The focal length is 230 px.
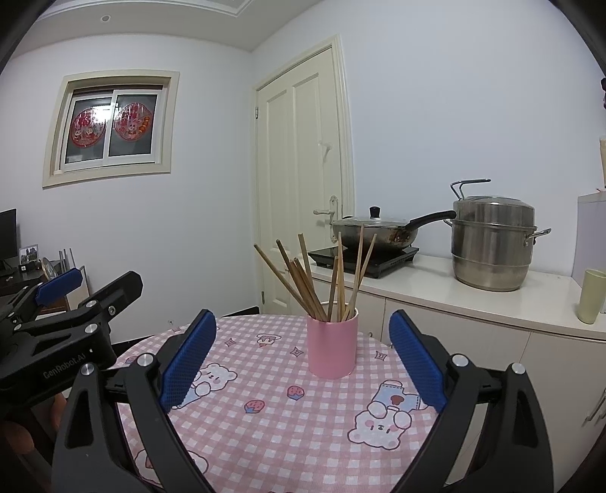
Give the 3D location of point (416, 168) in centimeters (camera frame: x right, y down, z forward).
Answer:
(49.8, -34.3, 89.0)

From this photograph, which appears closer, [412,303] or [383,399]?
[383,399]

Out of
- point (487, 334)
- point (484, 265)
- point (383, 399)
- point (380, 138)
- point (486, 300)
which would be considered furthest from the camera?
point (380, 138)

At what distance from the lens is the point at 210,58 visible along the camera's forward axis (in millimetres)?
1427

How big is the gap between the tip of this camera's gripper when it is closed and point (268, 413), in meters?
0.238

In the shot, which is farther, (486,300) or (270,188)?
(270,188)

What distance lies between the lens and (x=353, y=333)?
0.336 metres

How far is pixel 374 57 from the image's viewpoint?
0.894 metres

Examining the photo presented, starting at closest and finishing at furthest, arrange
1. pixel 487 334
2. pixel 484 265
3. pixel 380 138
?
1. pixel 487 334
2. pixel 484 265
3. pixel 380 138

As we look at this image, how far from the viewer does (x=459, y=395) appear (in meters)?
0.053

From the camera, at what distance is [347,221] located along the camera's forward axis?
2.800 ft

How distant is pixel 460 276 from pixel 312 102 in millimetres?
1282

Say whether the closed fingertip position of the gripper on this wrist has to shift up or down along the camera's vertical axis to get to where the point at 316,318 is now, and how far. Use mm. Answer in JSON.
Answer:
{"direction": "down", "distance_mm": 66}

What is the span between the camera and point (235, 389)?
0.308 meters

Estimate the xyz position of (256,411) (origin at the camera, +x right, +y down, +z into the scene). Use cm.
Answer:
(-6.2, 23.0, 26.5)

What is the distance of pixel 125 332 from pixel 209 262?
0.880 m

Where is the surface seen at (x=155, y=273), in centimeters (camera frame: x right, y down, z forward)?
(-104.6, 18.5, 143.2)

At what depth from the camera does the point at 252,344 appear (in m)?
0.445

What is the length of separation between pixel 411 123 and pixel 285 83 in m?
1.050

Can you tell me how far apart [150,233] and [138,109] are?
38.71 inches

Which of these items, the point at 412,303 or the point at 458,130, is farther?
the point at 458,130

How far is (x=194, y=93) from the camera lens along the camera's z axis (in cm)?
142.8

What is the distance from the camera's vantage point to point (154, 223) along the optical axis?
1.403 m

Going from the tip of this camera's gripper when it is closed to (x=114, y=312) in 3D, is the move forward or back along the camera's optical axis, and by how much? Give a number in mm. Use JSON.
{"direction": "back", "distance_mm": 30}

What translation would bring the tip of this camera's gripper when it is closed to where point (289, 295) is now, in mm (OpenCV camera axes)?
(-89, 312, 1556)

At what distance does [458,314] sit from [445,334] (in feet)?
0.188

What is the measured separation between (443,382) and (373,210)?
2.626 feet
